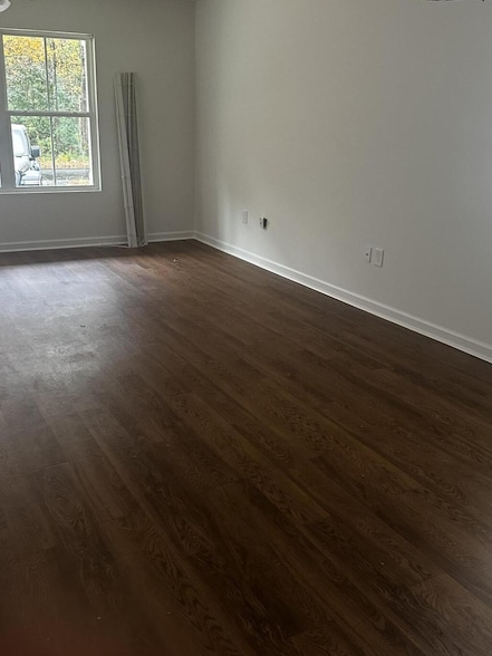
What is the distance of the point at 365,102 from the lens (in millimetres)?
4732

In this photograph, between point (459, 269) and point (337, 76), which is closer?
point (459, 269)

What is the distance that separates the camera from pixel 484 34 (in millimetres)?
3754

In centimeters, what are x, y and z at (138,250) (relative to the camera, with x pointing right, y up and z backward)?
(-117, 85, -700)

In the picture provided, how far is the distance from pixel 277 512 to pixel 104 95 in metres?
5.59

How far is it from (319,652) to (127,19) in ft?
21.3

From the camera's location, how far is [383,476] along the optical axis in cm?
274

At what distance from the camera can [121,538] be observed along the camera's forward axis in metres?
2.30

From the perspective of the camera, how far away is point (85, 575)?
2114mm

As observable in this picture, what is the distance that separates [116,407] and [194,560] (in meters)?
1.24

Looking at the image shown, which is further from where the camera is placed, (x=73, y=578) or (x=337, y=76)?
(x=337, y=76)

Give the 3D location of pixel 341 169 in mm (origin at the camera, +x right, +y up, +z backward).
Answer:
(759, 1261, -5075)

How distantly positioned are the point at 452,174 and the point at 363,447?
208 centimetres

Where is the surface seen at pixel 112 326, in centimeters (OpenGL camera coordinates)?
(-93, 1, -448)

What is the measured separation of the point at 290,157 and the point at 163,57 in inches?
91.0

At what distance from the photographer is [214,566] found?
85.6 inches

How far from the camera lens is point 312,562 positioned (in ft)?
7.22

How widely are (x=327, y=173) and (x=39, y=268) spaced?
284 centimetres

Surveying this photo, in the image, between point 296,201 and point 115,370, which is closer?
point 115,370

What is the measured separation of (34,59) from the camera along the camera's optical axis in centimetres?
641

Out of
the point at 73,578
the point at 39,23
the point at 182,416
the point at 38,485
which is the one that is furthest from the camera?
the point at 39,23

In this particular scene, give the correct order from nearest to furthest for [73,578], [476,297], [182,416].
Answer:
[73,578] < [182,416] < [476,297]

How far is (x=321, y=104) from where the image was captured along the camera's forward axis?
5191mm
